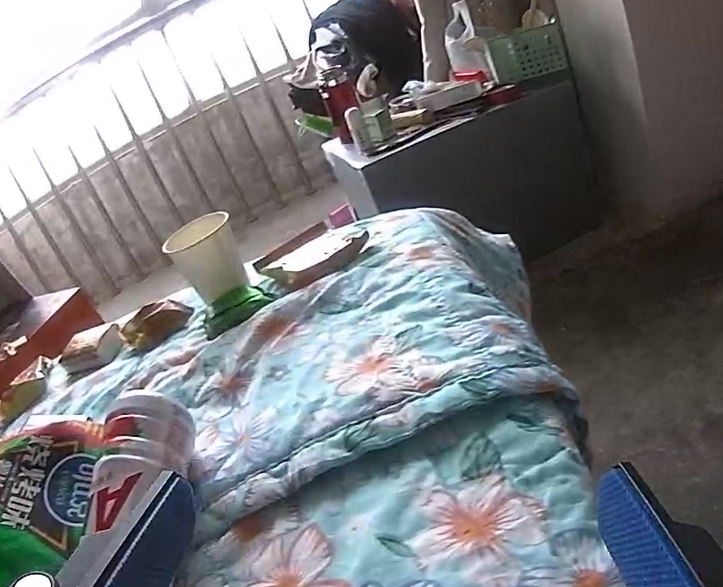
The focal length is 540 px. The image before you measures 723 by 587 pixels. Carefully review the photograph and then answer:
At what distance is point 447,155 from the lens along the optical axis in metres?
1.145

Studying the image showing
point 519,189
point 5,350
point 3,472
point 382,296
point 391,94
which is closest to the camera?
point 3,472

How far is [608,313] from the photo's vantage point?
1063 millimetres

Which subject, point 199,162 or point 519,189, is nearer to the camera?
point 519,189

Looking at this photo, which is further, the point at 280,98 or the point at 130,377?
the point at 280,98

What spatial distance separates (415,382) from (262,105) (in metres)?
2.221

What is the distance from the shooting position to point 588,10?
1.121 metres

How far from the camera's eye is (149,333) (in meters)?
0.545

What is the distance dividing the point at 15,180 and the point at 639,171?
97.78 inches

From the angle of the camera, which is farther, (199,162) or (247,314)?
(199,162)

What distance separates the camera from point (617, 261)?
119.9 centimetres

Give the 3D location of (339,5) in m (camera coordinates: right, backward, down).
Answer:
(-0.085, -1.622, -0.963)

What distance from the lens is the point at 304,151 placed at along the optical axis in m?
2.447

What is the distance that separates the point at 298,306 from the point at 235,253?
4.63 inches

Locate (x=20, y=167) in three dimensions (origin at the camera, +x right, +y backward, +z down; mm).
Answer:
(-1574, -2087, -605)

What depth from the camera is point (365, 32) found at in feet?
4.972

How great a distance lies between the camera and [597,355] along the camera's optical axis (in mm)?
980

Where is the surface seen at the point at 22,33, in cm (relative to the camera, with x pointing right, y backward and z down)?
(-157.0, -191.8, -121.8)

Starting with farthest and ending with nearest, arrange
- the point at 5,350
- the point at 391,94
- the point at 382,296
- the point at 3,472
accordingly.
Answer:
the point at 391,94
the point at 5,350
the point at 382,296
the point at 3,472

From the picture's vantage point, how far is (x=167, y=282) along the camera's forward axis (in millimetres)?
2288

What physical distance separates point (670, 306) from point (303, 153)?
6.055ft

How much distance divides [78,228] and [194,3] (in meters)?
1.148

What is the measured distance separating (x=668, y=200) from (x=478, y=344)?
1.178m
